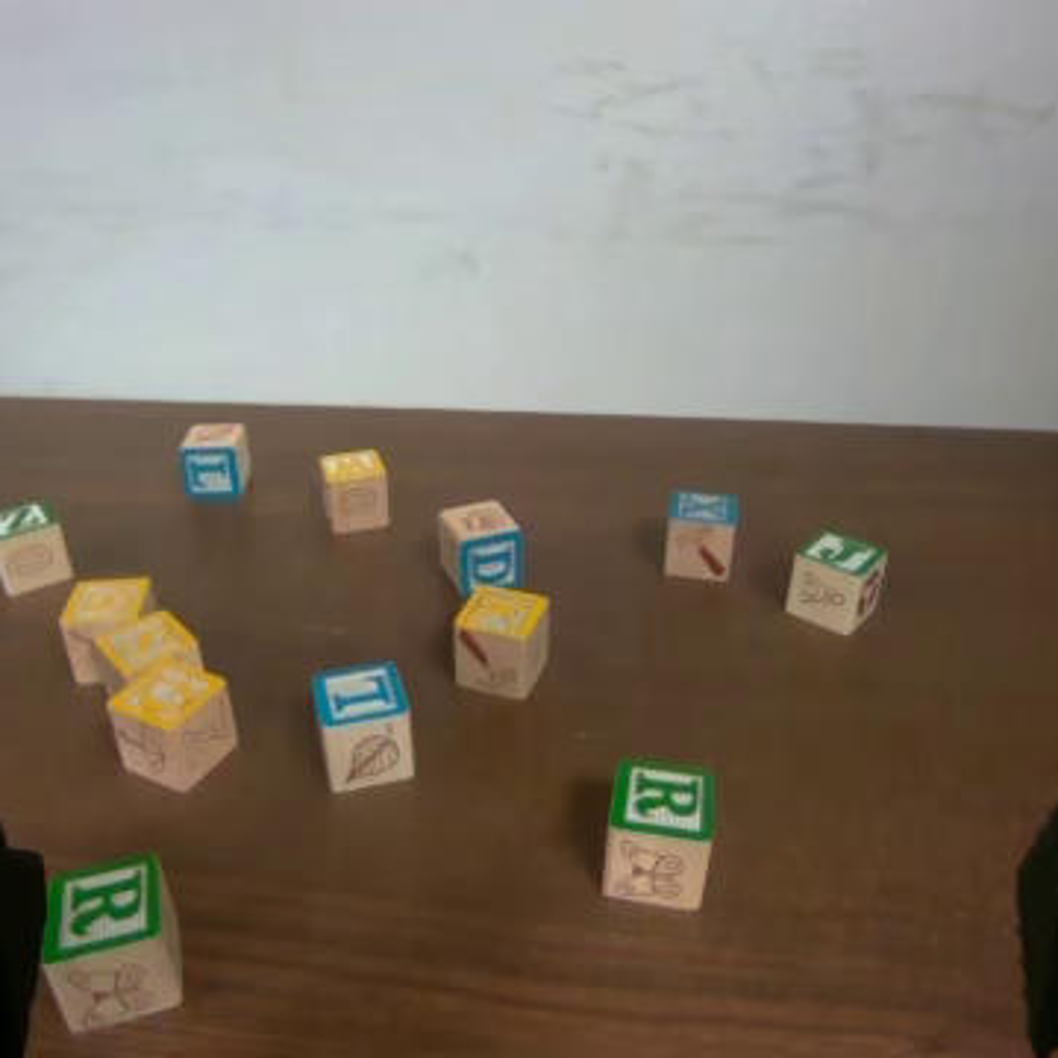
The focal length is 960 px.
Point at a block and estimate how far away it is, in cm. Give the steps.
Location: (656, 862)
Edge pixels: (652, 902), (669, 765)
Span in pixels = √((669 − 652)² + (902 − 765)²) = 138 px
True span ≈ 4.1 cm
Distance from the camera = focal length × true span ÷ span in pixels = 960 × 4.1 ÷ 138 = 28.5 cm
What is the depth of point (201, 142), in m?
0.562
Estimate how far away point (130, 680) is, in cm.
34.6
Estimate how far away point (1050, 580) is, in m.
0.450
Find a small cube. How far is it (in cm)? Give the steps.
Location: (839, 562)
Edge pixels: (822, 624), (848, 540)
Span in pixels = √((848 − 822)² + (624 − 540)²) = 88 px
True span ≈ 3.9 cm
Distance from the camera = focal length × true span ÷ span in pixels = 960 × 3.9 ÷ 88 = 42.5 cm
